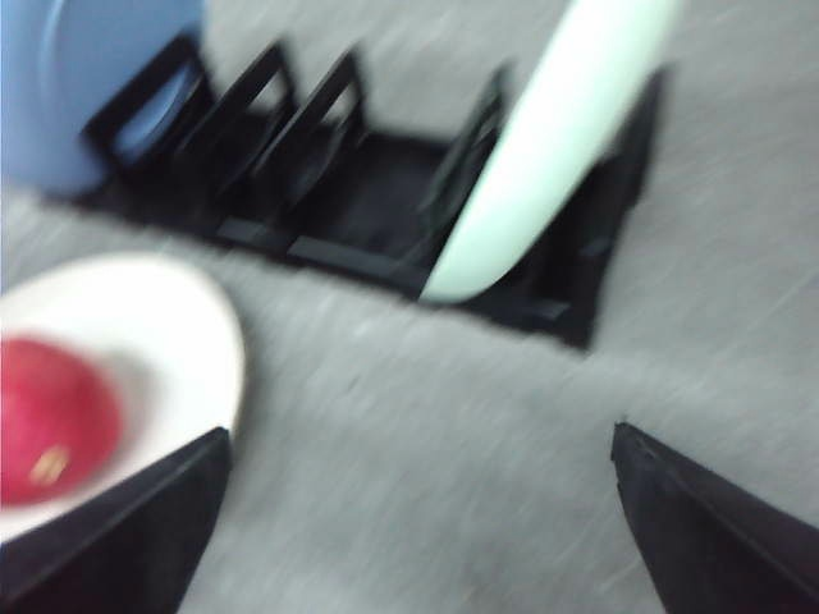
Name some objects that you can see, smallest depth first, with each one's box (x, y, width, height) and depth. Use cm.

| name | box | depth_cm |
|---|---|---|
| white plate | [421, 0, 260, 303] | 16.0 |
| red apple | [0, 336, 122, 169] | 25.1 |
| black dish rack | [78, 36, 590, 312] | 29.1 |
| blue container | [0, 0, 203, 194] | 29.8 |
| white plate | [0, 253, 244, 288] | 33.3 |

